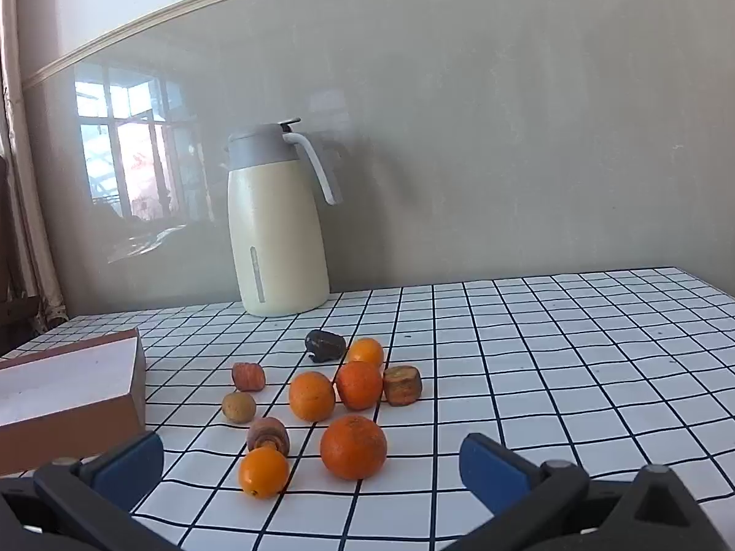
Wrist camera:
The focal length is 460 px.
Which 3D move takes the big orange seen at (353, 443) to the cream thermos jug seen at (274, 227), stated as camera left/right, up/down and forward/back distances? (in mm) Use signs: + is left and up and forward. +77, +207, +345
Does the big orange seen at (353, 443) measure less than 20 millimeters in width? no
